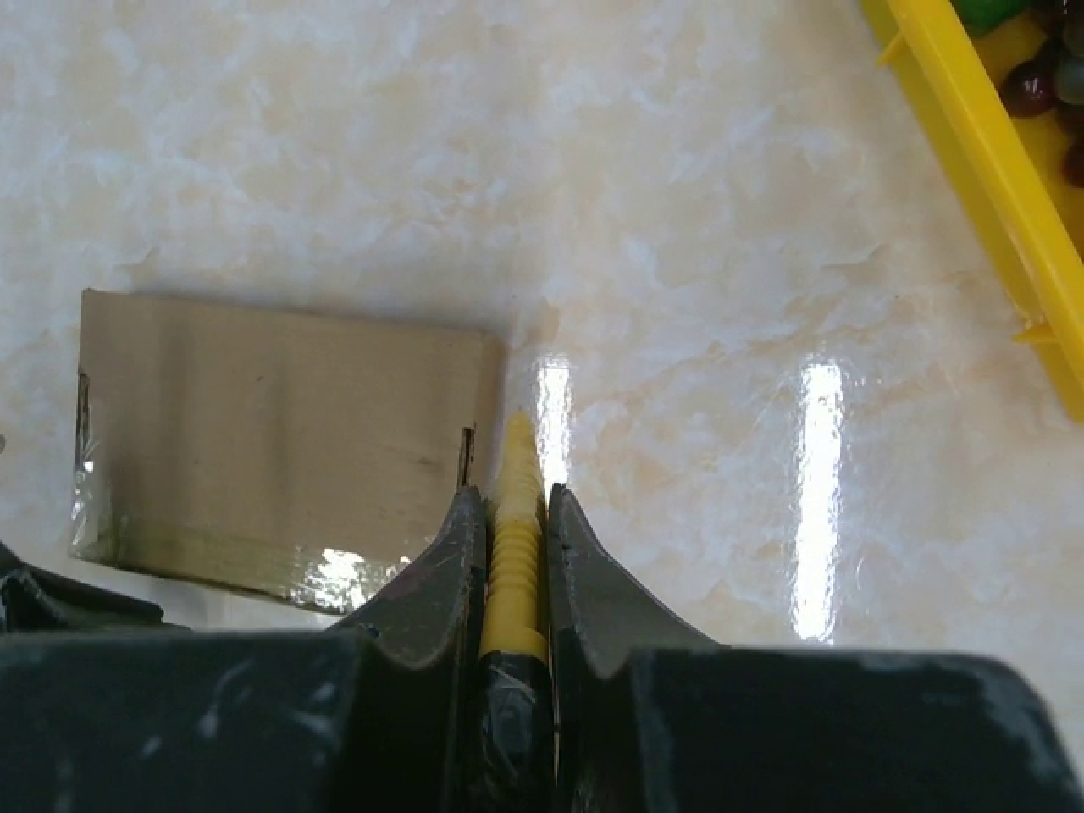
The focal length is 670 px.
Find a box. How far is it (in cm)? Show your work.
Position in the image: (280, 456)
Endpoints: (264, 594), (294, 314)
Apparent size = sqrt((294 - 264)**2 + (594 - 314)**2) = 282 px
Physical size ~ 13.1 cm
Depth = focal length * physical size / apparent size = 670 * 13.1 / 282 = 31.1 cm
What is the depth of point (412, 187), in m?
0.314
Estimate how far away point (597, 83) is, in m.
0.296
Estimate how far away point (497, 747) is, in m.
0.084
